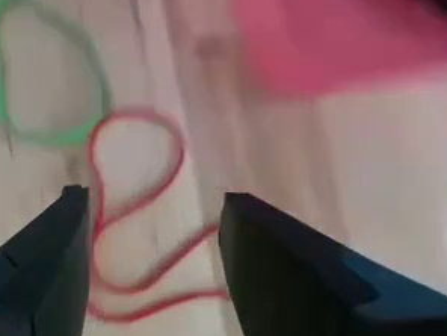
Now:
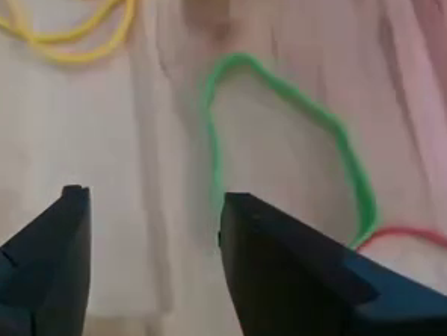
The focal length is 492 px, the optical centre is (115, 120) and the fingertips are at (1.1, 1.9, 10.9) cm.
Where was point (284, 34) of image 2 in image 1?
out of view
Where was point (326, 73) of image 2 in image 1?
[84, 1]
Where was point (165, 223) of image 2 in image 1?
out of view
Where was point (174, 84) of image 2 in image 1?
out of view
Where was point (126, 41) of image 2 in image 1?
out of view
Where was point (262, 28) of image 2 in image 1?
out of view
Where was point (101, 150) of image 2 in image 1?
out of view
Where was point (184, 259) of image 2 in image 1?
out of view
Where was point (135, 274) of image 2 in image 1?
out of view
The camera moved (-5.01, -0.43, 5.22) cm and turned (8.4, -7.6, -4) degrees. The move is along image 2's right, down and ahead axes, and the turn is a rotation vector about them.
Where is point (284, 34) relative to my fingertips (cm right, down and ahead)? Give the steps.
Same point in image 1: out of view, so can't triangulate
Estimated depth ≈ 16.2 cm
Right of the camera = (x - centre x) × depth / focal length = (284 - 115) × 16.2 / 492 = 5.6 cm
Down from the camera = (y - centre y) × depth / focal length = (34 - 120) × 16.2 / 492 = -2.8 cm
Offset = (right, down, depth) - fingertips = (5.6, -2.8, 16.2) - (1.1, 1.9, 10.9) = (4.5, -4.7, 5.3) cm
Between the fingers? no
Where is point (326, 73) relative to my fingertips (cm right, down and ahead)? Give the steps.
Same point in image 1: (84, 1)
Lens distortion: small
With the camera's turn undone = (84, 1) rotated by (-8.4, 7.6, 4) degrees = (155, 76)
Parallax in x = 155 - 326 = -171 px
Pixels from centre = 155 - 115 = 40 px
Depth = (focal length × move right - pixels from centre × move ahead) / parallax = (492 × (-5.01) - 40 × 5.22) / (-171) = (-2464.92 - 208.8) / (-171) = -2673.72 / (-171) = 15.6 cm
Right of the camera = (x - centre x) × depth / focal length = (326 - 115) × 15.6 / 492 = 6.7 cm
Down from the camera = (y - centre y) × depth / focal length = (73 - 120) × 15.6 / 492 = -1.5 cm
Offset = (right, down, depth) - fingertips = (6.7, -1.5, 15.6) - (1.1, 1.9, 10.9) = (5.6, -3.4, 4.7) cm
Between the fingers? no
